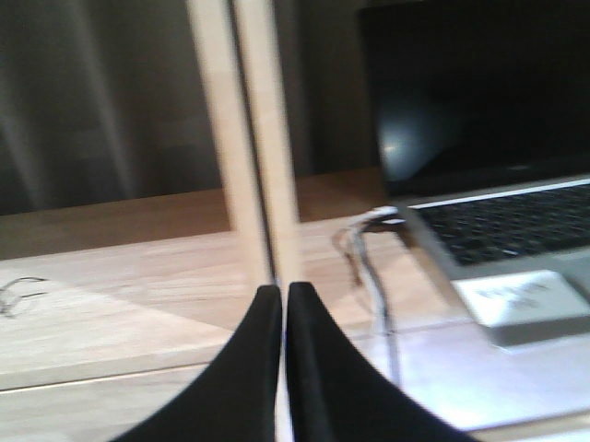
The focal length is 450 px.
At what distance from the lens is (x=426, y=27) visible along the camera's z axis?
509 mm

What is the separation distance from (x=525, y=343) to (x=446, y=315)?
0.061 metres

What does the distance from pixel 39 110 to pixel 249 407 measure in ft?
2.208

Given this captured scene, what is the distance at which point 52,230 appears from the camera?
1.870 feet

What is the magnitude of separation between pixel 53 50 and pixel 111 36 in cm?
7.7

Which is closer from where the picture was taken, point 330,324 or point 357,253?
point 330,324

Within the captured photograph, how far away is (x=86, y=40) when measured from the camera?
606 mm

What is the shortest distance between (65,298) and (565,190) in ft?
1.680

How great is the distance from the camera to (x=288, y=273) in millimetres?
339

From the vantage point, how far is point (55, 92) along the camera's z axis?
2.051ft

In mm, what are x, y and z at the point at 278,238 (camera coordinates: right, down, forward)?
(-4, 27, 325)

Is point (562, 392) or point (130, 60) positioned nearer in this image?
point (562, 392)

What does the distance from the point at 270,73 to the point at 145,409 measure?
27.6 cm

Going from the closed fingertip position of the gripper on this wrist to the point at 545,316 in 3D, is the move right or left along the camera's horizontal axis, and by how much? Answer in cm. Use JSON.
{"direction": "right", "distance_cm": 18.6}

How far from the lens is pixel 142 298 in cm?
41.1

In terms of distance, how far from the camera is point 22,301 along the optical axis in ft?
1.395

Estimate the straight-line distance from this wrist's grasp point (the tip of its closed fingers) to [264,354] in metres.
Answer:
0.038

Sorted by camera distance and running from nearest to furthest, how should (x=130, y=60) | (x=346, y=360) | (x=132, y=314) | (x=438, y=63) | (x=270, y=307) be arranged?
(x=346, y=360), (x=270, y=307), (x=132, y=314), (x=438, y=63), (x=130, y=60)

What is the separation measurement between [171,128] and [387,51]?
324 millimetres

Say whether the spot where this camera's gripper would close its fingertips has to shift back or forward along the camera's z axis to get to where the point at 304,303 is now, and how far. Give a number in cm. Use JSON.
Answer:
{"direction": "back", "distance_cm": 1.8}

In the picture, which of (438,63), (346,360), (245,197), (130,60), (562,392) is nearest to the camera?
(346,360)

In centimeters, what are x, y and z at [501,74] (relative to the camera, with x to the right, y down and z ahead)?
(24.2, -14.2, 51.4)

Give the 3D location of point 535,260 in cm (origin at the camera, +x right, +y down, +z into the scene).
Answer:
(21.0, 4.9, 38.6)

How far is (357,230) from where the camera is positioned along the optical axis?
470 millimetres

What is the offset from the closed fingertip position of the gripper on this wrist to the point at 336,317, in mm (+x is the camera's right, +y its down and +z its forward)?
(41, 63, 248)

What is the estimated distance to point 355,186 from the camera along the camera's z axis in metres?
0.583

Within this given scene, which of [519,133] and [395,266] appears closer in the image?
[395,266]
